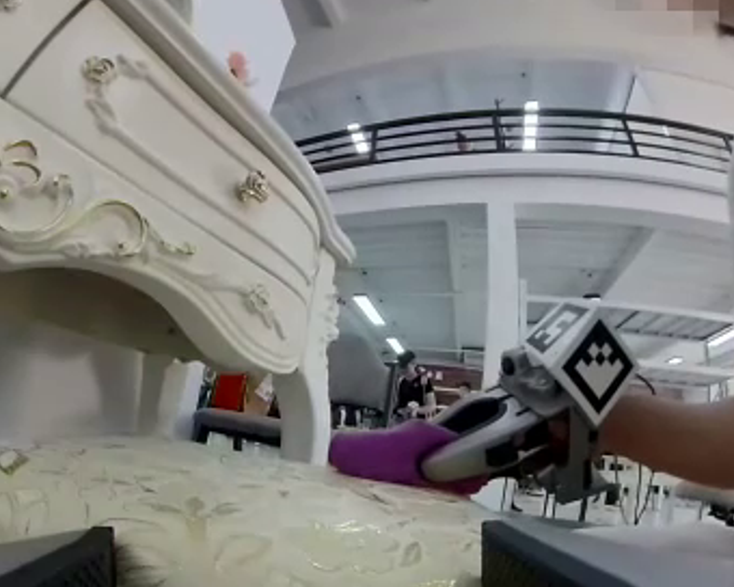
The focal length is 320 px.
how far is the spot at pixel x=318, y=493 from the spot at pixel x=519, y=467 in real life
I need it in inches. 7 in
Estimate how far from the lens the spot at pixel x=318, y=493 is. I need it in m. 0.15 m
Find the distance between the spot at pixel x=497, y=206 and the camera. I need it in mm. 2701 mm
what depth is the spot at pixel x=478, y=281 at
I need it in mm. 4102 mm
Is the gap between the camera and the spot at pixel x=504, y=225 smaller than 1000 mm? nope
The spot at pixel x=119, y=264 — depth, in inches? 7 in
